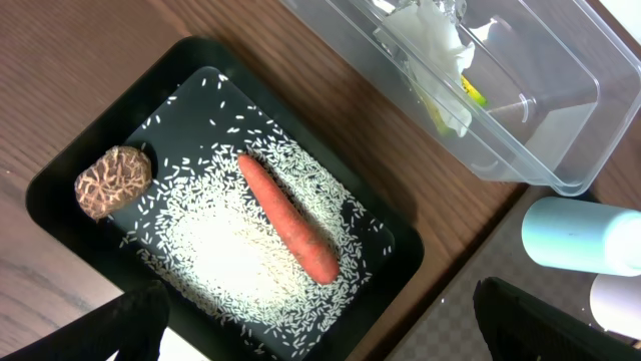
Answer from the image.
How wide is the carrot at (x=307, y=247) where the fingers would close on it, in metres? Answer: 0.023
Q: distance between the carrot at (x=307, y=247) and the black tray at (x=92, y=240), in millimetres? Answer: 178
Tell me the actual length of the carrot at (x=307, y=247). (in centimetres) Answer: 13.6
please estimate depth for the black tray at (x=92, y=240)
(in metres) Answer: 0.266
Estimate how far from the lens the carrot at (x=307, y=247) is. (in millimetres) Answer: 277
